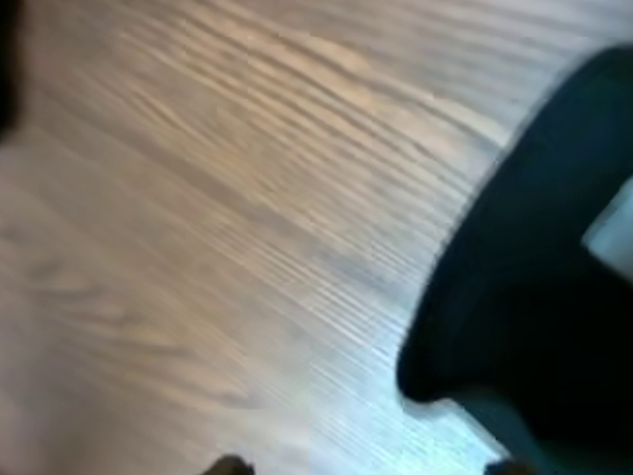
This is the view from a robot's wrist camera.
Q: Tell me the distance between the camera and the point at column 268, row 446. Answer in m.
A: 0.308
Q: Let me know whether the point at column 215, row 361 is farther from the camera than 0.5 m. Reply YES or NO.
A: NO
Q: How far off is the point at column 119, row 16 from whoever took this picture (m)?
A: 0.292
Q: I'd like to know which is nearer the camera: the point at column 45, row 66 or the point at column 53, row 369.
A: point at column 45, row 66
Q: Need depth of the point at column 161, row 125 from the camera. Answer in m.
A: 0.294
Q: the depth at the point at column 88, row 241 (m)?
A: 0.340
Q: Could you work out the distance between the point at column 88, row 241 and the point at column 268, row 446 (m)?
A: 0.142
Q: distance from the point at column 119, row 16 to the point at column 53, row 369 (m)?
A: 0.211
